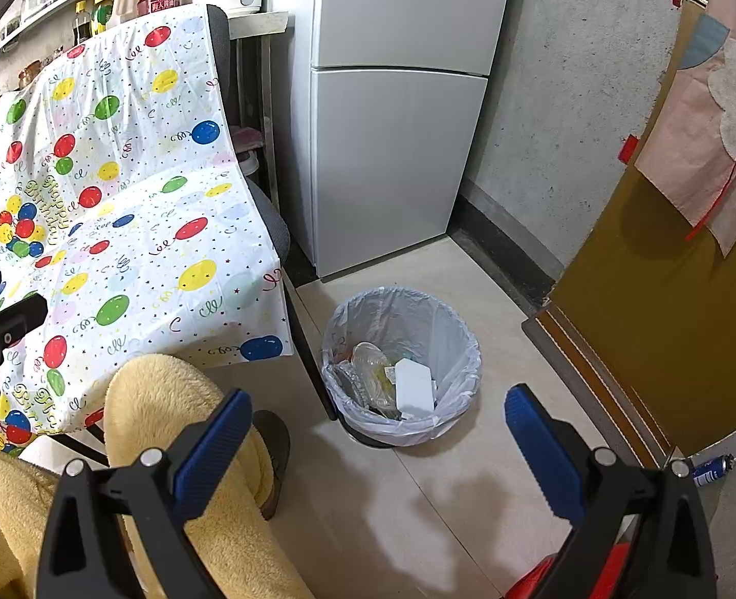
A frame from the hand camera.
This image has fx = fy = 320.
Q1. Straight-line distance, the white fridge at x=392, y=112 to the pale plastic bag at x=459, y=338? Don't use digits.
A1. Fifty-one centimetres

Q2. What's the depth to the white fridge at x=392, y=112? Don't use digits.
A2. Sixty-two centimetres

Q3. Can you tell how far the point at x=490, y=270 is from the camera? Don't use digits.
A3. One hundred four centimetres

Q4. Relative to the camera, is the pale plastic bag at x=459, y=338 farther off than the chair at x=271, y=214? Yes or no?
A4. Yes

Q5. Compute the depth of the white box at x=413, y=387 in camera coordinates. Don't use digits.
A5. Fifty-eight centimetres

Q6. Could you figure out which of the point at x=635, y=295 and the point at x=194, y=195 is farther away?
A6. The point at x=635, y=295

Q7. Is the point at x=411, y=255 located more distant from the camera compared to the point at x=120, y=377? Yes or no?
A7. Yes

